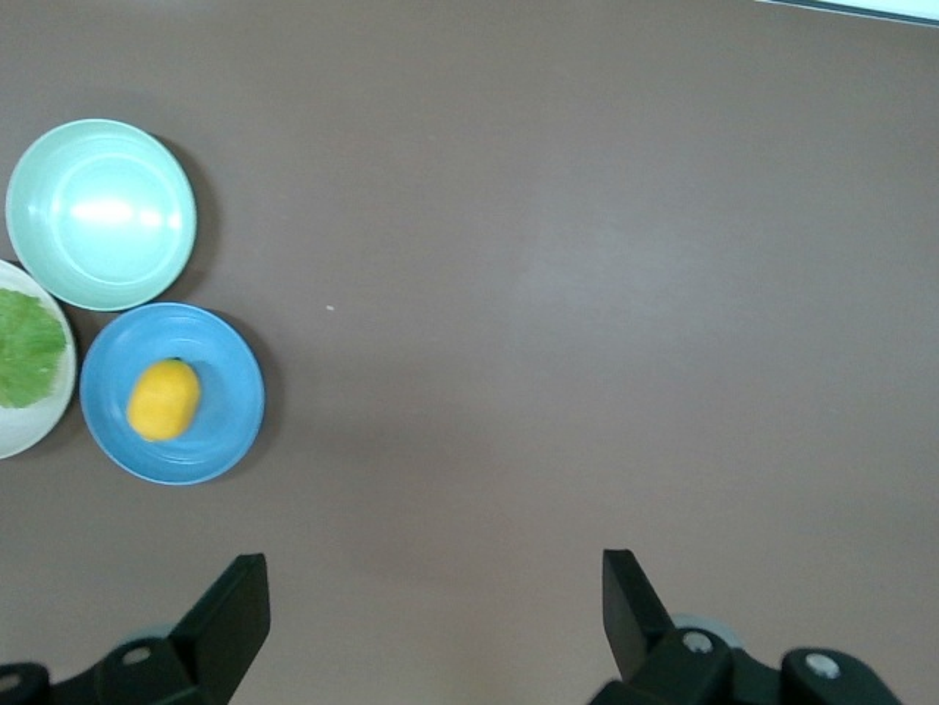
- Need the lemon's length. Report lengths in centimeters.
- 8.5 centimetres.
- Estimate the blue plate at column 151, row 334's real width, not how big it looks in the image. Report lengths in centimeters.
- 19.8 centimetres.
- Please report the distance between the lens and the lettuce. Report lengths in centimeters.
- 60.3 centimetres.
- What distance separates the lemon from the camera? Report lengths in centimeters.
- 56.6 centimetres.
